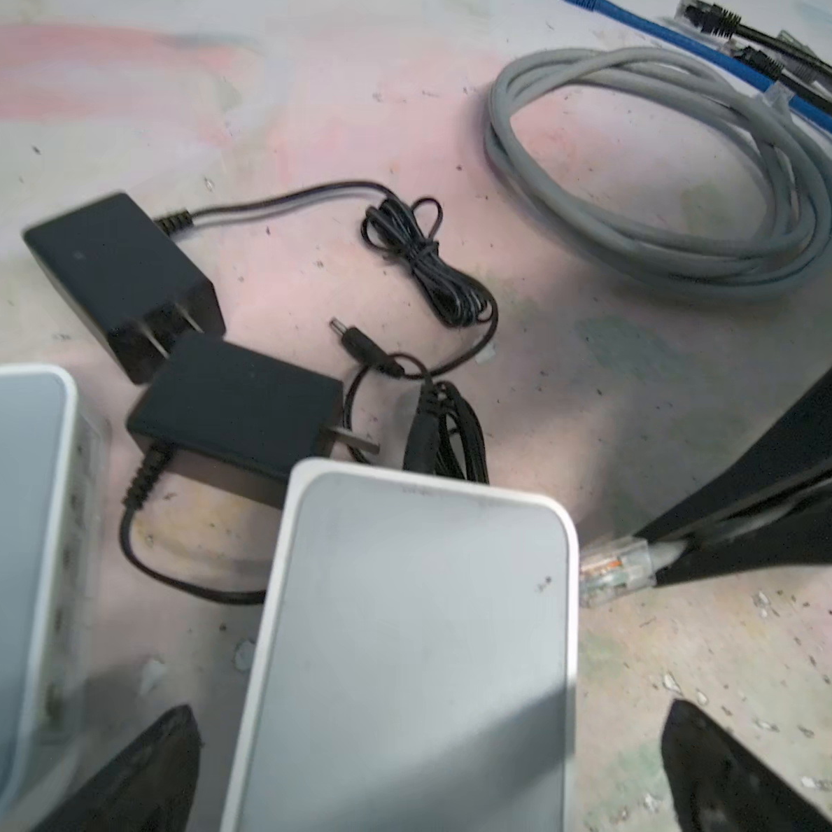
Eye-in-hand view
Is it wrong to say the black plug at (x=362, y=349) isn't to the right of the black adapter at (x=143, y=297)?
yes

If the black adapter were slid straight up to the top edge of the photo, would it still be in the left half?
yes

